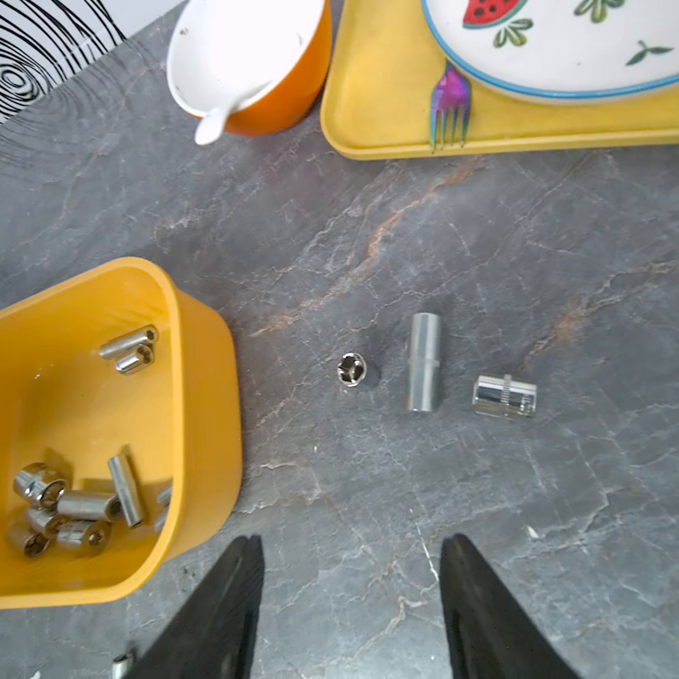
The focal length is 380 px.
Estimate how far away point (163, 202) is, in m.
0.31
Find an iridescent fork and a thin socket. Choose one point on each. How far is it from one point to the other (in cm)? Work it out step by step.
Iridescent fork: pixel (453, 88), depth: about 22.9 cm
Thin socket: pixel (423, 355), depth: about 19.5 cm
Difference in the image plane: about 15.1 cm
Depth difference = 22.9 - 19.5 = 3.4 cm
Total distance = sqrt(difference in the image plane^2 + depth difference^2) = sqrt(15.1^2 + 3.4^2) = 15.5 cm
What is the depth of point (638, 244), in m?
0.18
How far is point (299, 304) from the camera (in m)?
0.25
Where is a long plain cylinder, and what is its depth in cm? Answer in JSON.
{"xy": [80, 503], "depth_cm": 25.6}
